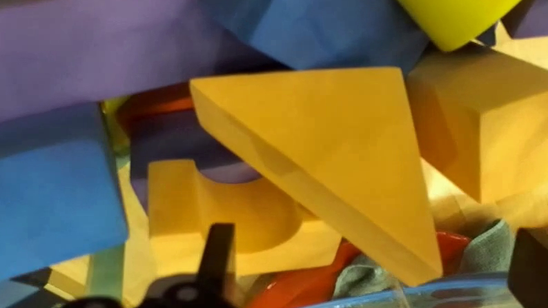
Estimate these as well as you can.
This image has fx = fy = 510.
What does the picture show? A close-up of a pile of colorful toy blocks in various shapes, with dark gripper parts at the bottom edge.
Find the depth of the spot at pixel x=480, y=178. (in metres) 0.172 metres
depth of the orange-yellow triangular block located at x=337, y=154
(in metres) 0.161 metres
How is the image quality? Slightly soft and grainy, with warm lighting
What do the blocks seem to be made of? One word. Foam
